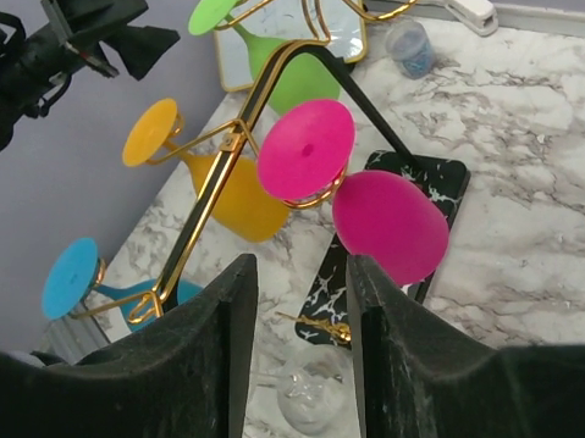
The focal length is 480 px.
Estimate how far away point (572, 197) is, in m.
0.502
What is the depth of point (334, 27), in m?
0.752
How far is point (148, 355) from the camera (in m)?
0.073
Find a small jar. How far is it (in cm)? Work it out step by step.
Pixel: (408, 43)
Endpoints: (396, 25), (427, 72)
Apparent span = √((427 − 396)² + (72 − 25)²) = 56 px
Physical span ≈ 7.9 cm
Distance from the camera = focal length × physical span / apparent span = 480 × 7.9 / 56 = 67.7 cm
